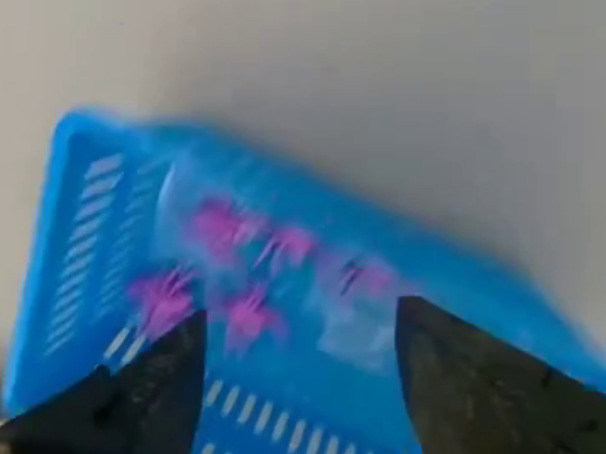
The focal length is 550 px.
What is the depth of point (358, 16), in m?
0.16
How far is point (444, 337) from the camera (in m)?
0.08
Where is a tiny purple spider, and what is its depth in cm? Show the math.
Pixel: (225, 227)
Opposite edges: (197, 212), (244, 242)
Apparent size = √((244 - 197)² + (242 - 212)²) = 56 px
Physical size ≈ 2.0 cm
Depth = focal length × physical size / apparent size = 550 × 2.0 / 56 = 19.6 cm
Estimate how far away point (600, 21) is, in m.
0.14
